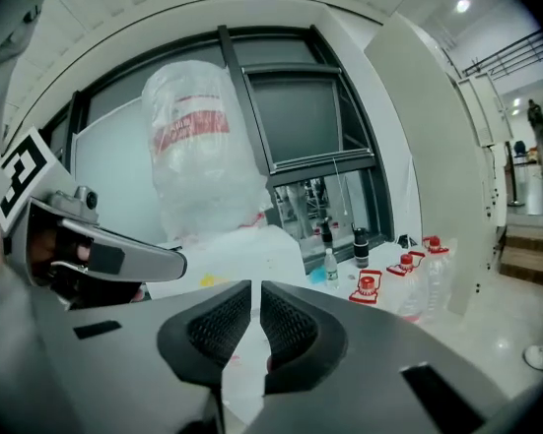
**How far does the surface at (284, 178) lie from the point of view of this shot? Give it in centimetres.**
89.4 centimetres

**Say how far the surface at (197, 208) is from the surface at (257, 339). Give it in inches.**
12.5 inches

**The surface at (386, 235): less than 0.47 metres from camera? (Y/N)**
N

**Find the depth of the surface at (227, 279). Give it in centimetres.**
22.8 centimetres

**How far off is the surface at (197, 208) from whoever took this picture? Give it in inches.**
10.9 inches

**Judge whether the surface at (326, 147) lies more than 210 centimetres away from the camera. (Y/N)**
N

